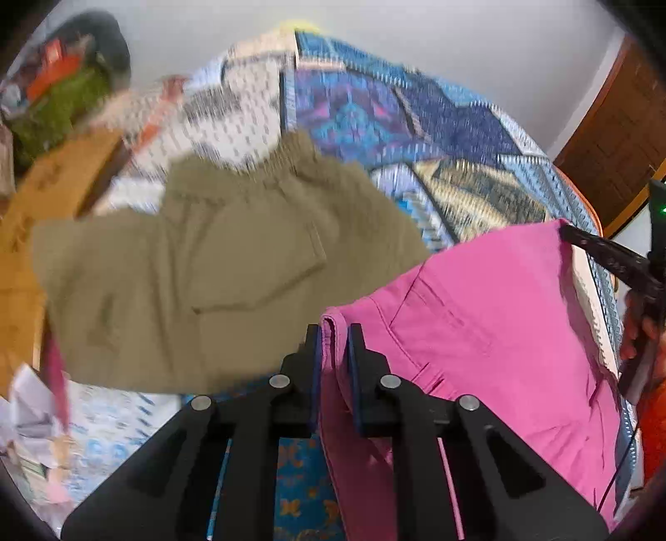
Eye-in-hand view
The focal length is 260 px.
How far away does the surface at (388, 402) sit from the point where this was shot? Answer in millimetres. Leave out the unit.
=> 68
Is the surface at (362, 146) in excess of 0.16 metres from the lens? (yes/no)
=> Yes.
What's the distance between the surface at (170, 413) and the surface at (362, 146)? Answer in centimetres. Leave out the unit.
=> 35.6
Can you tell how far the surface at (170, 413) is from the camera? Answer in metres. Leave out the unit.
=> 0.137
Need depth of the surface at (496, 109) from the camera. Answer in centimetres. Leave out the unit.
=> 37.2
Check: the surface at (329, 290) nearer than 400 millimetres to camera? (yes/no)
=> Yes.
